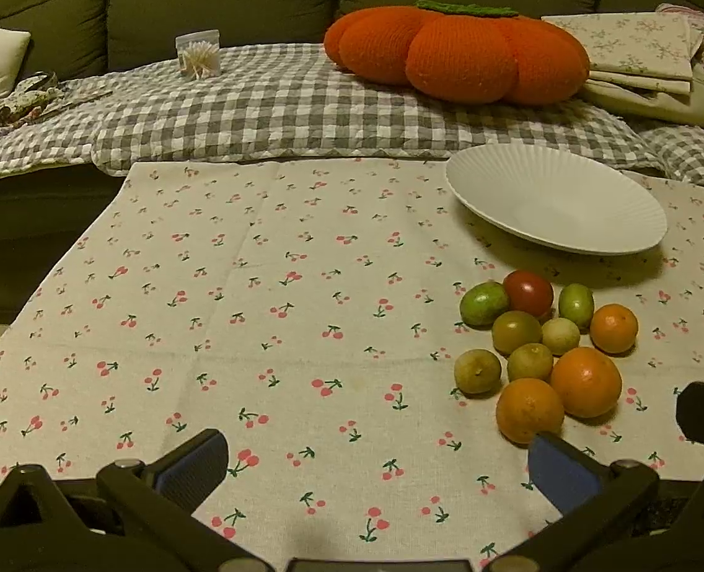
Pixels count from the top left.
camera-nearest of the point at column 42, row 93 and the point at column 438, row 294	The point at column 438, row 294.
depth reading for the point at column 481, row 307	28.6 centimeters.
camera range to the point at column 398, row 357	27.7 centimeters.
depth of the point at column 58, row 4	84.5 centimeters.
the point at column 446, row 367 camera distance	26.7 centimeters.
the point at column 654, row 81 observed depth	56.0 centimeters.
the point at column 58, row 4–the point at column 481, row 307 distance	126.3 centimeters.
